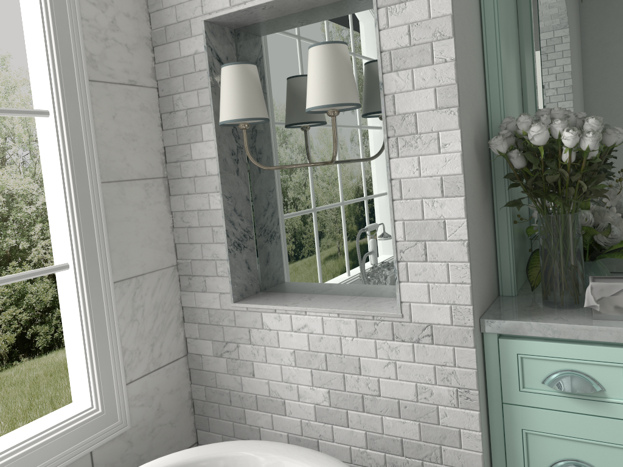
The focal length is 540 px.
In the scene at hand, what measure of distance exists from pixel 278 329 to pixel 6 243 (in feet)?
19.7

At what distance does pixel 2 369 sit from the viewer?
21.8 ft

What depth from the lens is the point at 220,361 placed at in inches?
86.0

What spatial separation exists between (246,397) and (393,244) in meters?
0.91

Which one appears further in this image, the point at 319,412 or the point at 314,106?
the point at 319,412

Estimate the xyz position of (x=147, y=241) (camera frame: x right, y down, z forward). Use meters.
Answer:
(-0.64, 0.12, 2.11)

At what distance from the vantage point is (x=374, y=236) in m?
1.98

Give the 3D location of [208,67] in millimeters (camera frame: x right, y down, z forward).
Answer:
(-390, -541, 2040)

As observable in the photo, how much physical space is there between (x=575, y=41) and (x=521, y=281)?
970mm

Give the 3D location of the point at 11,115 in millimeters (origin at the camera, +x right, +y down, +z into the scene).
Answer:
(-945, -302, 1700)

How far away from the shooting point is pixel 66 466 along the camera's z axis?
1.77 metres

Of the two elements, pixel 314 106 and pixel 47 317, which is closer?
pixel 314 106

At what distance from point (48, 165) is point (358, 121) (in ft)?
3.57

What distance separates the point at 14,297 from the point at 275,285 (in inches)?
232

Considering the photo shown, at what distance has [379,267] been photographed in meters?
1.98

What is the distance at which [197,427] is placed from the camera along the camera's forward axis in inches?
90.4

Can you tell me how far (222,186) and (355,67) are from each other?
672 mm

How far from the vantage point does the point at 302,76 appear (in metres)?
2.05

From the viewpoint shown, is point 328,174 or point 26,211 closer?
point 328,174

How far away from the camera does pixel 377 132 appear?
1926mm

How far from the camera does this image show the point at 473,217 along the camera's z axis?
1.69m

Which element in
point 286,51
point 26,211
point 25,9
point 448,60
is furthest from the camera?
point 26,211

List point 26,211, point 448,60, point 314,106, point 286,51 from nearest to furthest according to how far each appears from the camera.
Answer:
point 448,60 < point 314,106 < point 286,51 < point 26,211
